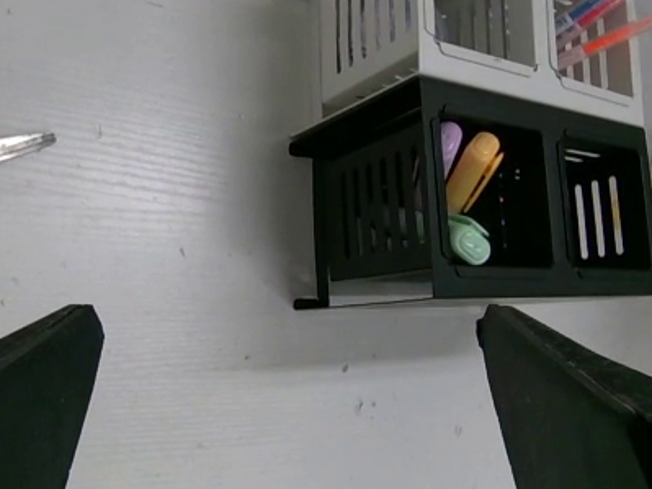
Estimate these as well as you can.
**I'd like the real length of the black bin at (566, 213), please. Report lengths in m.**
0.208 m

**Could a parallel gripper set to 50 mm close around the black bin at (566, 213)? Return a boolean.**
false

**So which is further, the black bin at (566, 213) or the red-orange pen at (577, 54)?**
the red-orange pen

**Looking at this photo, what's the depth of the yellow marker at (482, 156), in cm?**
32.4 cm

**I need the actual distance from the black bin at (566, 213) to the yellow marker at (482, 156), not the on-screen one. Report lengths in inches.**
2.5 in

